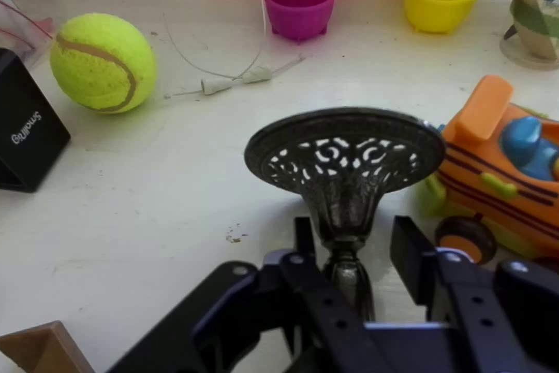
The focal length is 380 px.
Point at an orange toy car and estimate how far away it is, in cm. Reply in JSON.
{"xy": [532, 191], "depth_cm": 17.1}
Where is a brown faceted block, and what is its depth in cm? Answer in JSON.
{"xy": [43, 347], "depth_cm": 16.3}
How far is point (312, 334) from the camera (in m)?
0.089
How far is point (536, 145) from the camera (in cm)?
18.1
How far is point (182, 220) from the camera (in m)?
0.221
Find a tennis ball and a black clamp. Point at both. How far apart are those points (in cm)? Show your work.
Tennis ball: pixel (102, 62), depth ≈ 23.3 cm
Black clamp: pixel (15, 124), depth ≈ 21.0 cm
Gap across the image ≈ 5.6 cm
Depth gap = 23.3 - 21.0 = 2.3 cm
Distance = sqrt(gap across the image^2 + depth gap^2) = sqrt(5.6^2 + 2.3^2) = 6.1 cm
